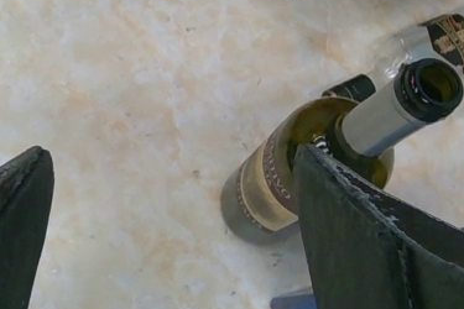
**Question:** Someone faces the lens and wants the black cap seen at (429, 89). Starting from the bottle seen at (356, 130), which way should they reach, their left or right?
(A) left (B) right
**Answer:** (A)

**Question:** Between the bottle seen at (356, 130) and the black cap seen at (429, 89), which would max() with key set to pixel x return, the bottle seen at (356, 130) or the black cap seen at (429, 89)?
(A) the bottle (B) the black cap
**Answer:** (B)

